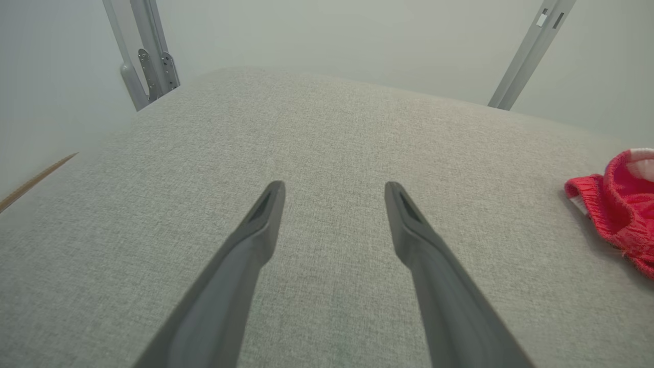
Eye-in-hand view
The difference in camera distance, the spot at (360, 79) minus the spot at (547, 230), is 20 inches.
The image puts the spot at (75, 233) at a depth of 6 inches.
The image puts the spot at (76, 116) at a depth of 20 inches.
The camera sees the spot at (49, 179) at a depth of 8 inches.
